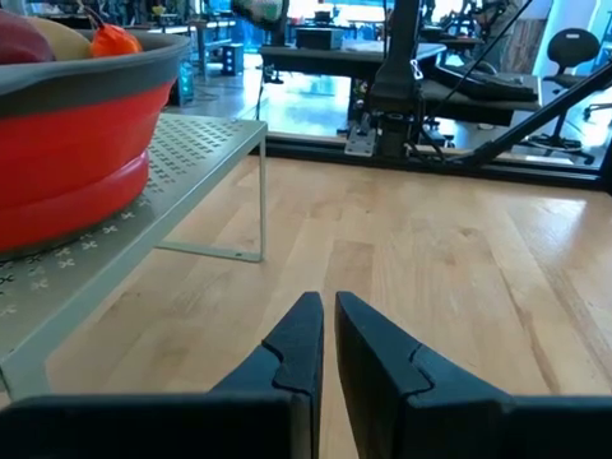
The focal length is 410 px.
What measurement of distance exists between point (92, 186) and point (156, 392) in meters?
0.192

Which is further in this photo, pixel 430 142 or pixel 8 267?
pixel 430 142

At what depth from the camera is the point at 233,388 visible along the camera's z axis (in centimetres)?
5.8

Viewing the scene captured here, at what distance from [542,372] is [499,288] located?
116 mm

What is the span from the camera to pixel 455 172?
0.751 metres

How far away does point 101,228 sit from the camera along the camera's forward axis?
0.197 metres

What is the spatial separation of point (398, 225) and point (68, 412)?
21.59 inches

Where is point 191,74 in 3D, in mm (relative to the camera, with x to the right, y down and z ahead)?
(-1484, -2007, 5291)

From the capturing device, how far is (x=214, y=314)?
382 millimetres

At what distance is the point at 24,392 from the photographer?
132mm

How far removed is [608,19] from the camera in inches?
142.57

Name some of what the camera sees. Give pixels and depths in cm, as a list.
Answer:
- stand (28, 306): 14.5 cm

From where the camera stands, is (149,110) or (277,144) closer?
(149,110)

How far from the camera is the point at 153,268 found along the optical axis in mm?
442

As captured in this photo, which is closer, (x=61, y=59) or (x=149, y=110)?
(x=149, y=110)

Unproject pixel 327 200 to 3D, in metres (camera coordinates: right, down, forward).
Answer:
(0.031, -0.043, 0.625)

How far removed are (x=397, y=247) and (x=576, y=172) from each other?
451 mm

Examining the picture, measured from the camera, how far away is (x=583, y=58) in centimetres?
354.6
